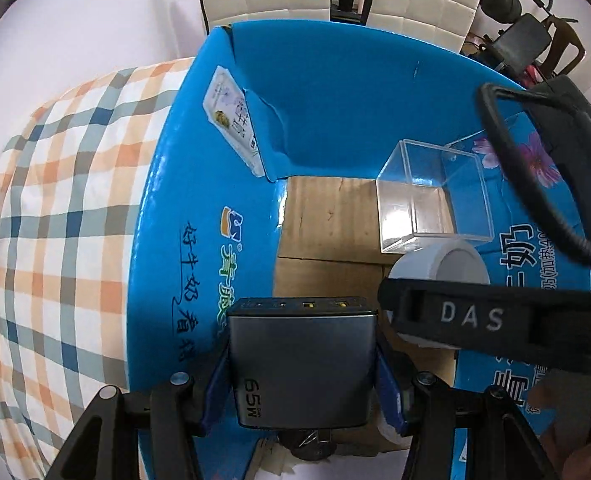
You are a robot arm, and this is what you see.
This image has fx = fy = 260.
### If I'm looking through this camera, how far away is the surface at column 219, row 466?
0.095 m.

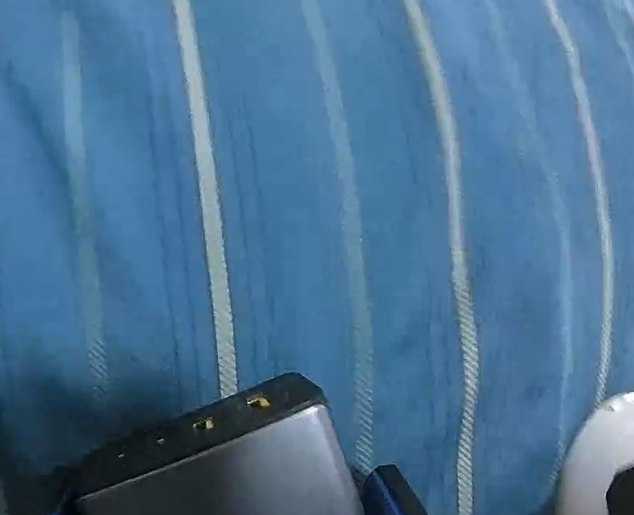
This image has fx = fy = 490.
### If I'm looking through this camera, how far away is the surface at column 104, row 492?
0.076 m.

